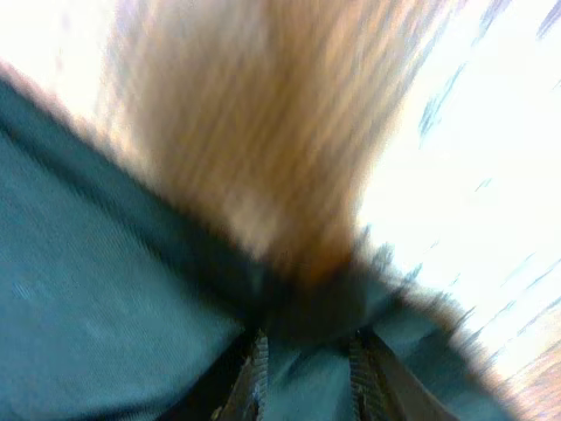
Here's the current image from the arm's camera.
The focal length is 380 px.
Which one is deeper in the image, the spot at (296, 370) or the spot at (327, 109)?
the spot at (296, 370)
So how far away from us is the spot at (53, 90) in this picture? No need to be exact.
3 inches
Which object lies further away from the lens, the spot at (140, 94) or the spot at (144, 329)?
the spot at (144, 329)
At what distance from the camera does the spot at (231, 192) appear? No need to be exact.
3 inches
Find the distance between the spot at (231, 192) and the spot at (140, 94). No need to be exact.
1 inch
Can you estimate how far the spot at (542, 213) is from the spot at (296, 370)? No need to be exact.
3 inches
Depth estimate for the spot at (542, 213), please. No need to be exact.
3 inches
